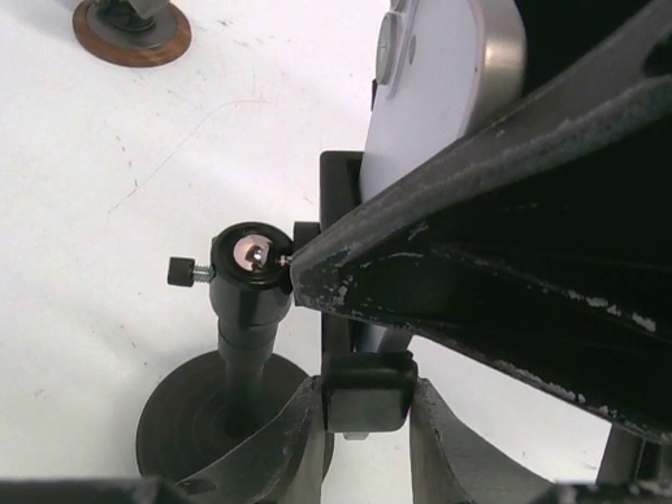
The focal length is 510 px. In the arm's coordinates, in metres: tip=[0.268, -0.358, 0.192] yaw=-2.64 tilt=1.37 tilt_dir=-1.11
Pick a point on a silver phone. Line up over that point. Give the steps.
Silver phone: pixel (450, 55)
Where the gripper would land: (368, 376)
Offset right in the image: about -0.008 m (measured in the arm's xy plane; from this camera angle, the point appears right of the landing spot)
Offset up in the image: about 0.019 m
Image right, in the arm's axes = (cos(yaw), sin(yaw)) = (cos(-2.64), sin(-2.64)) = (-0.877, -0.481)
Image up, in the arm's axes = (-sin(yaw), cos(yaw)) = (0.481, -0.877)
Move = offset right * image right + offset up * image up = -0.008 * (-0.877, -0.481) + 0.019 * (0.481, -0.877) = (0.016, -0.013) m
Target = tip + move = (0.268, -0.358) + (0.016, -0.013) = (0.284, -0.371) m
Length of the move = sqrt(0.016^2 + (-0.013)^2) = 0.021 m
Lined up before the move (within 0.02 m)? 0.021 >= 0.02, so no
